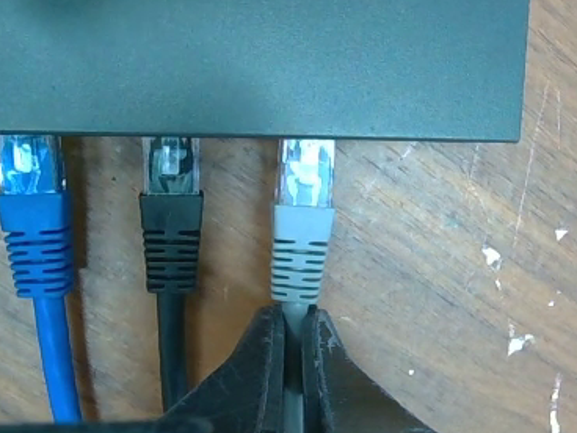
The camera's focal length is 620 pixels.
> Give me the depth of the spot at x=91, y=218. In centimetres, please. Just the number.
14.3
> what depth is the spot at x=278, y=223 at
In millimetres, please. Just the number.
132
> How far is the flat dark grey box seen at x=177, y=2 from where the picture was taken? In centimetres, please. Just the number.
11.7
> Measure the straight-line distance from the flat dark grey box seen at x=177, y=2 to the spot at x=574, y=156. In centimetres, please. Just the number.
10.5
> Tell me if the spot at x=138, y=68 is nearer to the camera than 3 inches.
No
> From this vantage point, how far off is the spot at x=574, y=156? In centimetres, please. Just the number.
15.7
